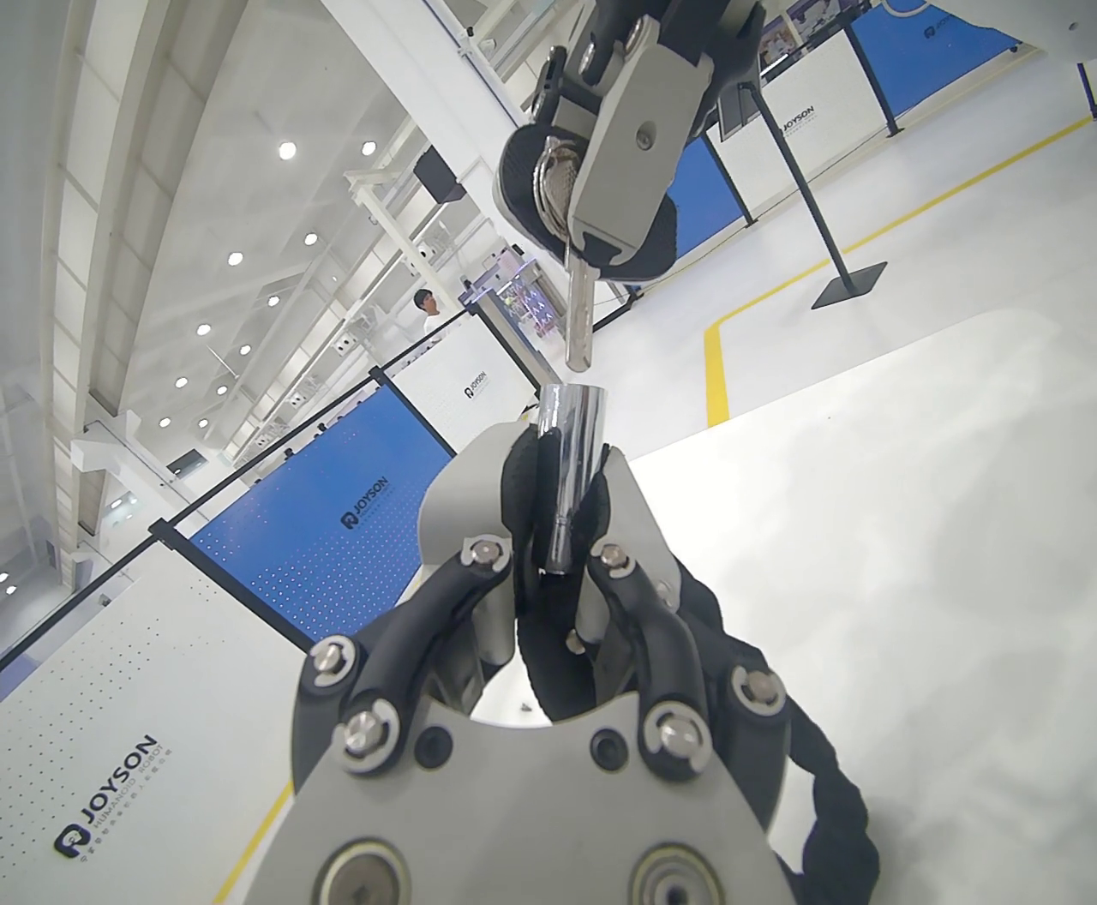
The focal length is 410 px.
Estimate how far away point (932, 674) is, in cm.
23.9
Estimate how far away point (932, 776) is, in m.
0.202
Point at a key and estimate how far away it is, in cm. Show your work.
Position in the image: (579, 317)
Edge pixels: (580, 372), (581, 259)
Span in pixels = √((581 - 580)² + (372 - 259)²) = 113 px
Physical span ≈ 3.0 cm
Distance from the camera = focal length · physical span / span in pixels = 410 · 3.0 / 113 = 10.9 cm
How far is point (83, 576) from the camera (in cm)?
523.1
